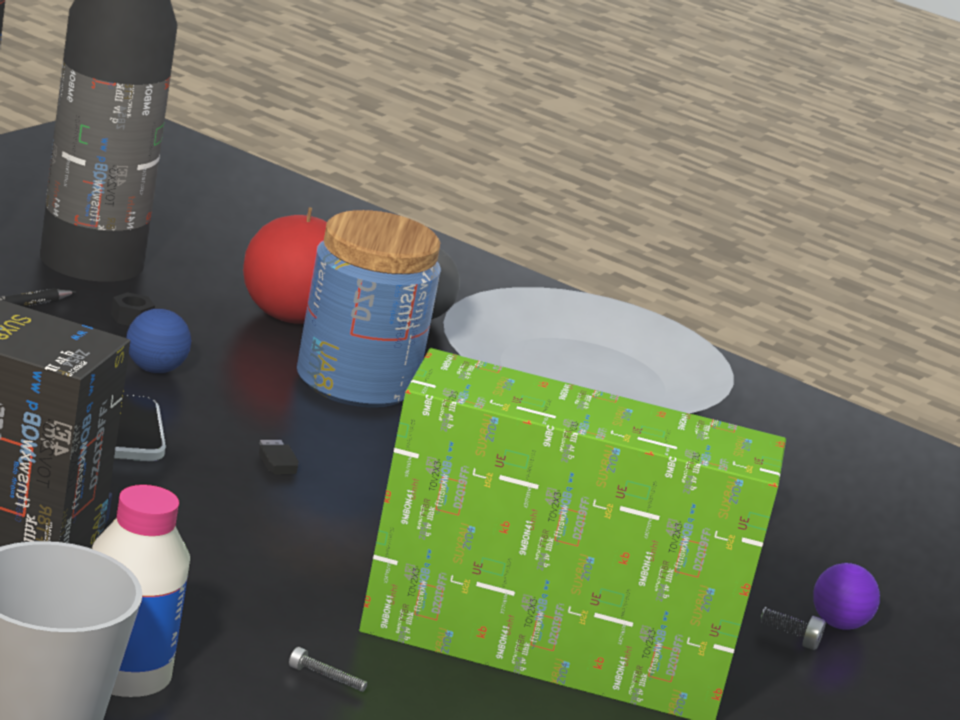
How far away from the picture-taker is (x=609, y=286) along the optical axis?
12.107ft

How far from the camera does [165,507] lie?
3.912ft

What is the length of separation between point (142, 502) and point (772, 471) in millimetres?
332

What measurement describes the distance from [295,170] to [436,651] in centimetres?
264.7

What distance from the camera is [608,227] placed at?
3.93m

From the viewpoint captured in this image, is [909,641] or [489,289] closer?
[909,641]

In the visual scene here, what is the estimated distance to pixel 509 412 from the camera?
4.118 feet

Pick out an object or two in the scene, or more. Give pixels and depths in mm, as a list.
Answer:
- jar (369, 308): 1547 mm
- bolt (333, 673): 1260 mm

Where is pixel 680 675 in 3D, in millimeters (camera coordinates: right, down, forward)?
(110, 173, 1289)

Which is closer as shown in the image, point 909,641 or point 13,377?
point 13,377

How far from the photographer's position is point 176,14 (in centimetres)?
456.8

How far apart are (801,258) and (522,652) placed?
2741 millimetres

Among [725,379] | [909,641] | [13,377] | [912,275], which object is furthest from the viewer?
[912,275]

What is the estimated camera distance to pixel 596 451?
4.097 feet

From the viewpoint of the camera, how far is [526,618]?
50.95 inches

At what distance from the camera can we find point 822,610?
1.41 metres

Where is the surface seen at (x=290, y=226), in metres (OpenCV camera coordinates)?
(-0.134, -0.094, 1.658)

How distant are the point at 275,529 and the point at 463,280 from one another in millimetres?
459
